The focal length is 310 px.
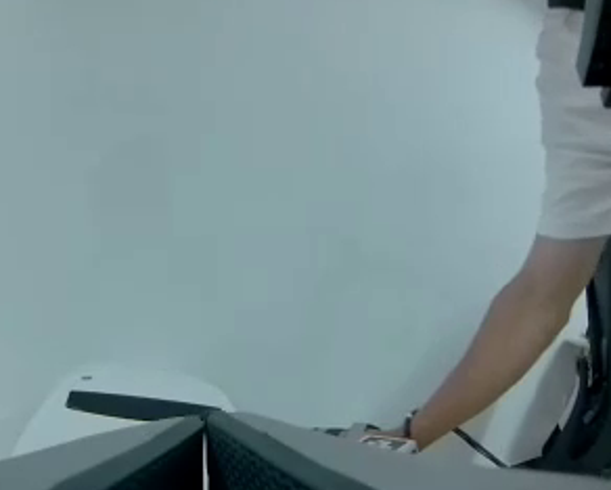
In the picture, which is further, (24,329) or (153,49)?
(153,49)

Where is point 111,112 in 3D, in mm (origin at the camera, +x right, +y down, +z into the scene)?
(-476, -358, 678)

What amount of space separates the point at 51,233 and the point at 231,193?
471 mm

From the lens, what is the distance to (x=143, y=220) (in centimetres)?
69.3

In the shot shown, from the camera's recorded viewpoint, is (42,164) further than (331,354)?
No

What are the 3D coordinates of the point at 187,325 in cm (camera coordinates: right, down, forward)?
(-28.2, 20.0, 71.8)

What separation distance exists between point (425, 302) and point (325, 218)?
42.2 centimetres

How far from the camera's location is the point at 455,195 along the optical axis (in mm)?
1077

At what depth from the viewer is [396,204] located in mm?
976

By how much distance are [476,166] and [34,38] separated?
58.47 inches

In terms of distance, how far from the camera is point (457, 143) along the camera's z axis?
1.106 m

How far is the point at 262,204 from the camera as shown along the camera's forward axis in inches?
32.01

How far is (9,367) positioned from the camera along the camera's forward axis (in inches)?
20.82

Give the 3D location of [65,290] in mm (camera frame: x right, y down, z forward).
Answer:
(-569, 108, 609)

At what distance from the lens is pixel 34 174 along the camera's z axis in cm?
59.1

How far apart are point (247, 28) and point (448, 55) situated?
0.786 metres

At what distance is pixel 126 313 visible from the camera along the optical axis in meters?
0.664

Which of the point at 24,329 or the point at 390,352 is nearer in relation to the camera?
the point at 24,329

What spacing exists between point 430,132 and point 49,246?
1190mm

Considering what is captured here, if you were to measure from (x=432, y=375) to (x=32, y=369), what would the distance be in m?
1.177

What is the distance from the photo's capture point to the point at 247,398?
76.3 centimetres
